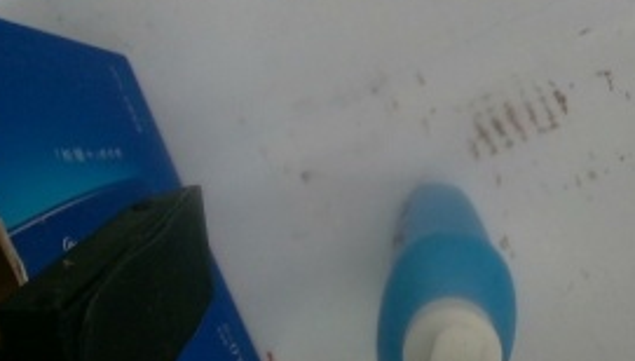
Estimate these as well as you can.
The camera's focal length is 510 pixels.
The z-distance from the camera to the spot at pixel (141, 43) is 369 mm.
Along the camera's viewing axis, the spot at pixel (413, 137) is 341 mm out.
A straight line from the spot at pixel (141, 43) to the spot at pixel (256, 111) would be 92 mm long.
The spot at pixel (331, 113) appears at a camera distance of 349 mm.
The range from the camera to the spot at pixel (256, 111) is 359 mm.
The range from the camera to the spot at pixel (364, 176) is 350 mm.
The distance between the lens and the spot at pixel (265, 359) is 378 mm.
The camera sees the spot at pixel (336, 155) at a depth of 352 mm.
